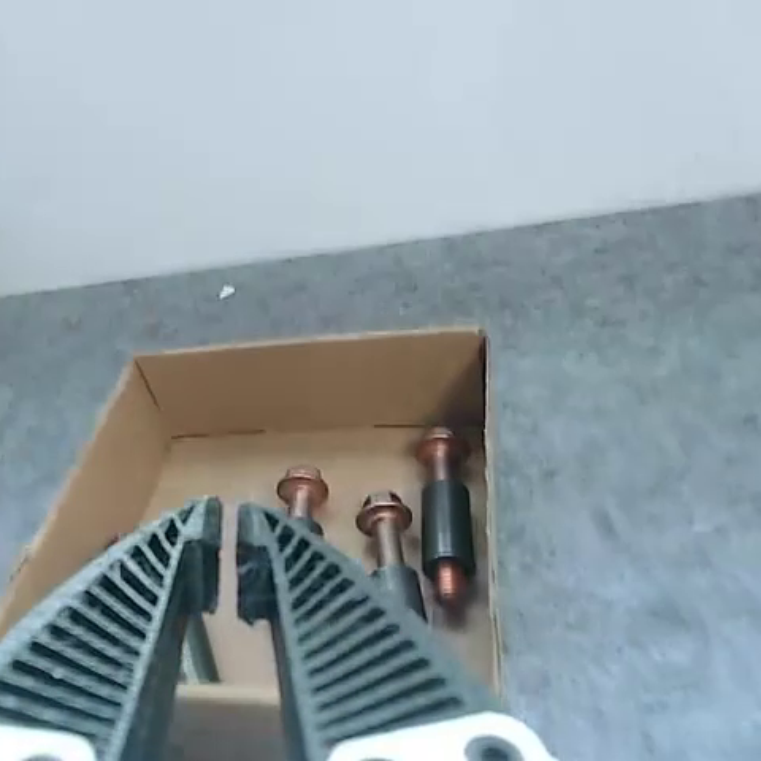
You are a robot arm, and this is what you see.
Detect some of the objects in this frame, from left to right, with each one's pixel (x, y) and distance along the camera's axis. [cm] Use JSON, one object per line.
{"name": "copper bolt", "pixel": [303, 489], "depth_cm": 29.0}
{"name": "copper bolt", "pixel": [382, 517], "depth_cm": 27.1}
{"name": "copper bolt", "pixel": [443, 454], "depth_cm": 28.3}

